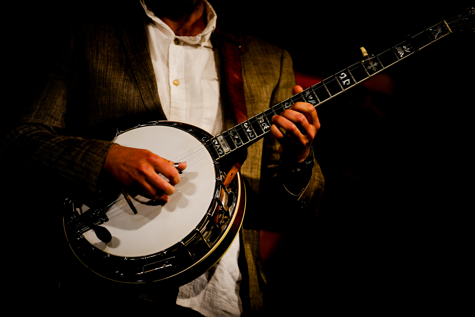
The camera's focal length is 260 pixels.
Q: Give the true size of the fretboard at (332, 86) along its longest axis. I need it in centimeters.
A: 52.6 cm, roughly.
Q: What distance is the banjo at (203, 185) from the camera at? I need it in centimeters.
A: The depth is 42.8 cm.
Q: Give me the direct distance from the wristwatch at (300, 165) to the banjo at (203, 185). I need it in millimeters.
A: Around 198 mm.
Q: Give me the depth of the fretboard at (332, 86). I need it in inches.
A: Maybe 18.3 in.
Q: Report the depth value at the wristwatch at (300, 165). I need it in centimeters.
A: Somewhere near 50.9 cm.
